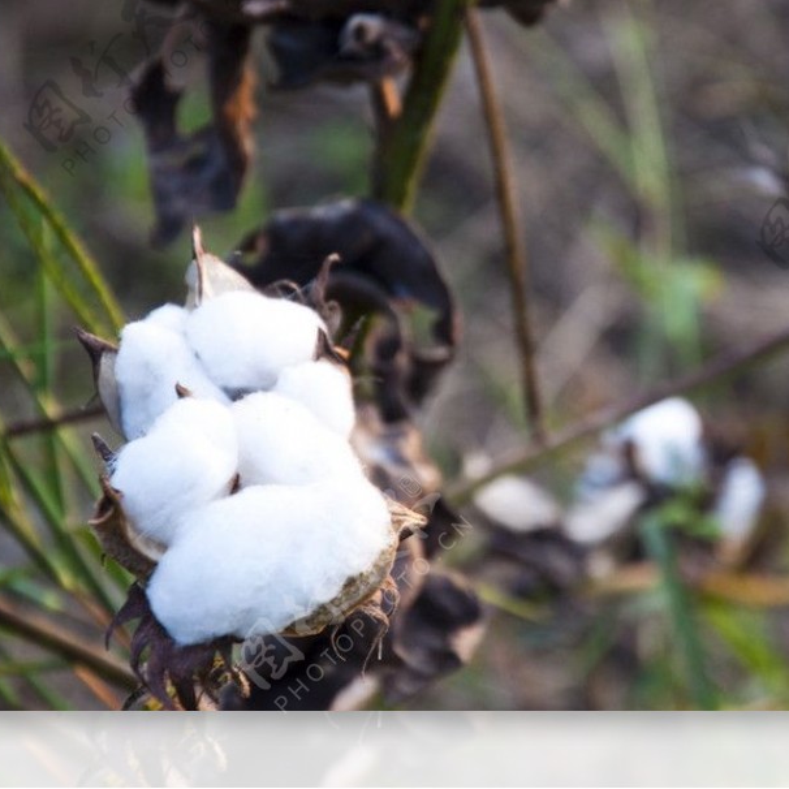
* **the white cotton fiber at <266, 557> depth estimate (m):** 0.446
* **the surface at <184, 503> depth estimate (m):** 0.448
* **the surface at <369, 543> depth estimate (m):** 0.448
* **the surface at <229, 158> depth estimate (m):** 0.588
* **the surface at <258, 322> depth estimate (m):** 0.472
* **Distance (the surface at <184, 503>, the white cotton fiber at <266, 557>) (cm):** 1.9
